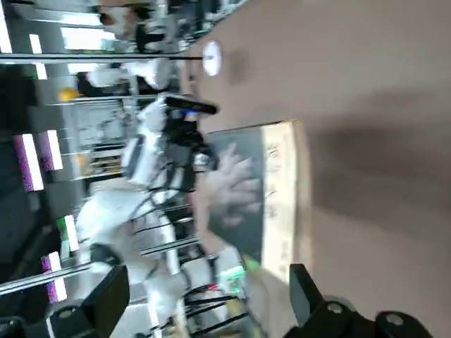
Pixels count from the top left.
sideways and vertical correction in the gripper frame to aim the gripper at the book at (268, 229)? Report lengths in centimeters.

right: 5.3, down: 2.4

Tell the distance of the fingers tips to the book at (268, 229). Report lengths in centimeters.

14.5

